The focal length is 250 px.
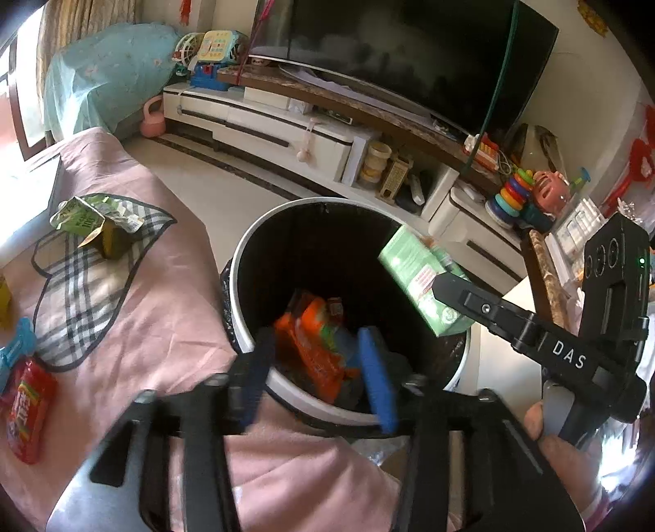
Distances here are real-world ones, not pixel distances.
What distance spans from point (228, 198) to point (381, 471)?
3.325ft

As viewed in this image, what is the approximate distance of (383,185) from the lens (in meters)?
0.946

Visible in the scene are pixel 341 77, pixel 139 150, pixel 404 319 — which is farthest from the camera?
pixel 139 150

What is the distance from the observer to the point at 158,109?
1046 millimetres

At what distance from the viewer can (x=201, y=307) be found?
0.168 metres

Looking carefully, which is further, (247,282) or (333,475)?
(247,282)

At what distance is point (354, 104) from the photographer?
75.2 cm

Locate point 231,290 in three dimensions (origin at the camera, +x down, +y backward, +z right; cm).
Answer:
(1.3, -15.2, -5.3)

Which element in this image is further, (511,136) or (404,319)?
(511,136)

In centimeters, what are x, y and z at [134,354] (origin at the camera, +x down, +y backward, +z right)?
(6.1, -13.9, -12.9)

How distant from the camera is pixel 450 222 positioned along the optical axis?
0.833 meters

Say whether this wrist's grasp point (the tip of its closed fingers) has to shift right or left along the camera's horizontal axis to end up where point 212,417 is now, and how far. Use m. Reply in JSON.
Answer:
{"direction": "left", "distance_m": 0.029}

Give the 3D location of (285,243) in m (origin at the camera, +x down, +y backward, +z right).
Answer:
(-0.025, -0.241, -0.029)

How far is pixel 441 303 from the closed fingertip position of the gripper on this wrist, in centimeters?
8.1

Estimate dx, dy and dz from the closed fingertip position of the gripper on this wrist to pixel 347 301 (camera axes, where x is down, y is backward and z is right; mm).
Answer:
(6, -188, 40)

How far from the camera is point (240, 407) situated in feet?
0.221

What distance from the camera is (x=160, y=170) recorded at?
38.67 inches

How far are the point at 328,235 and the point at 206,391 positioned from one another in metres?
0.212

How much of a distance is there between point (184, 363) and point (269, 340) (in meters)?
0.079

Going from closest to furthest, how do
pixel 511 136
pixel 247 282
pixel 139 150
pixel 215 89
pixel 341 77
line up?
pixel 247 282
pixel 511 136
pixel 341 77
pixel 215 89
pixel 139 150

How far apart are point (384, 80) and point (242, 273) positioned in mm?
1013

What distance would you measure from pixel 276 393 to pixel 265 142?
3.466 feet

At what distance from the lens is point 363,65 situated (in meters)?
0.756

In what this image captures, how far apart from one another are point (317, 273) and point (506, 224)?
2.749 ft

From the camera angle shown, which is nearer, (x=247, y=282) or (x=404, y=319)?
(x=247, y=282)

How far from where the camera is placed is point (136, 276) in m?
0.169

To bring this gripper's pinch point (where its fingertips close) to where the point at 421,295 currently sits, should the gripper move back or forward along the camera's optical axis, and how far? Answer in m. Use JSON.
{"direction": "forward", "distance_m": 0.024}
